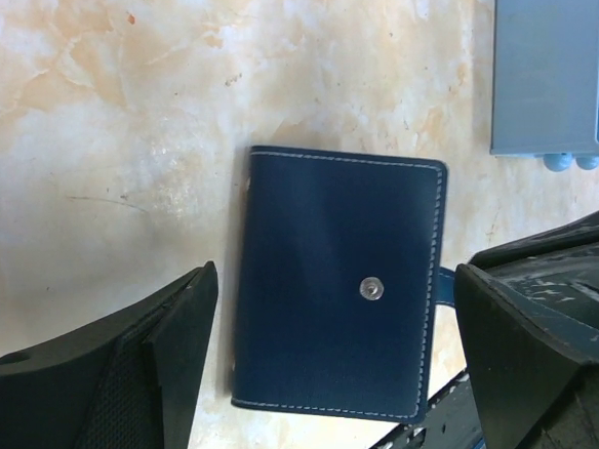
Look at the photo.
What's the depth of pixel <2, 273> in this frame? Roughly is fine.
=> Depth: 132 millimetres.
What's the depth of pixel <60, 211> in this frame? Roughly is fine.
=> Depth: 140 millimetres.
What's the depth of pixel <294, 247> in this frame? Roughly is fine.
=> Depth: 172 millimetres.
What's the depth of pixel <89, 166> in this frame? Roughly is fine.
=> Depth: 144 millimetres.
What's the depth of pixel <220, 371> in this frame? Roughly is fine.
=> Depth: 181 millimetres.
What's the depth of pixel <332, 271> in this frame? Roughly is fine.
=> Depth: 170 millimetres.
